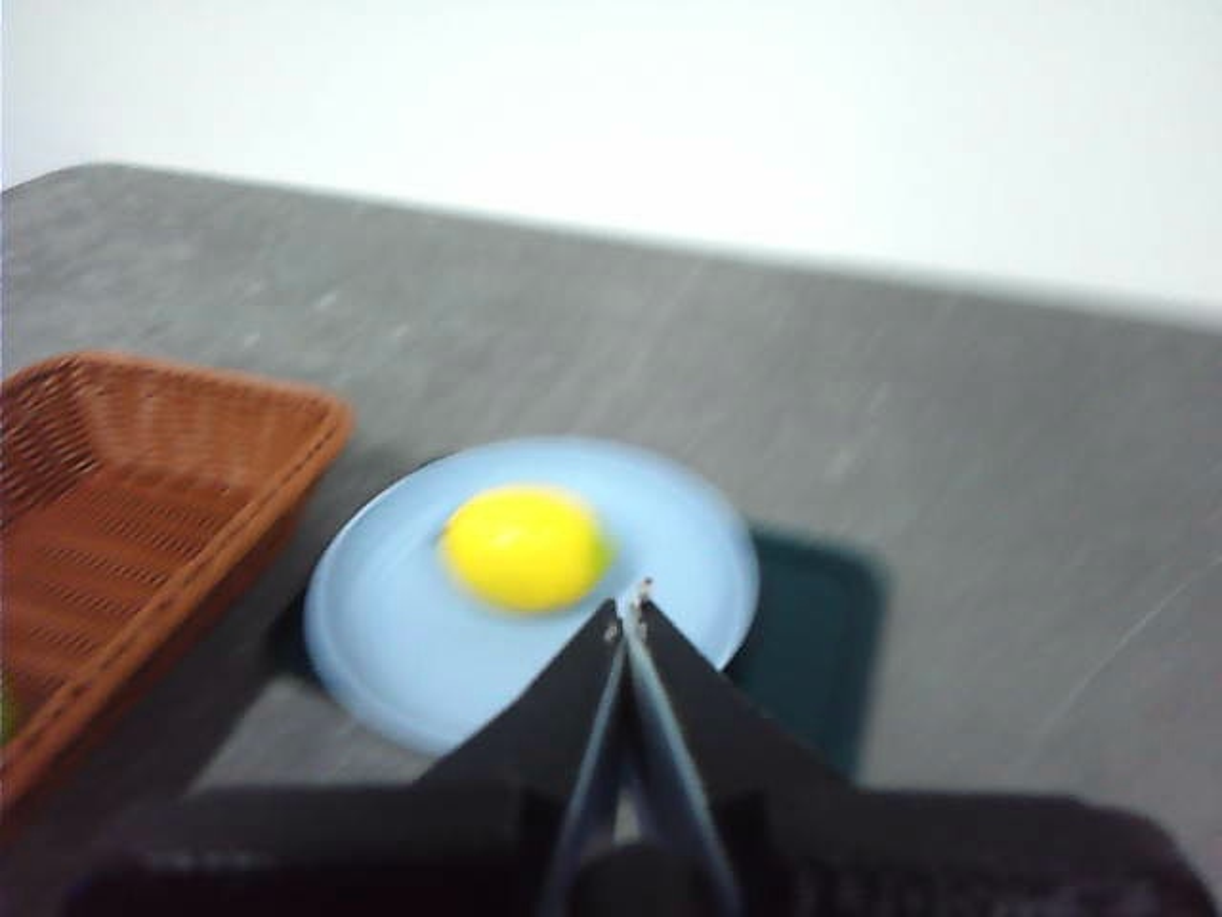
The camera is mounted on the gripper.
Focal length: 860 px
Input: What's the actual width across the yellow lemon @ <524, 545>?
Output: 74 millimetres
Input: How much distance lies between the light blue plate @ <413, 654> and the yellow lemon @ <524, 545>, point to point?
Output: 69 millimetres
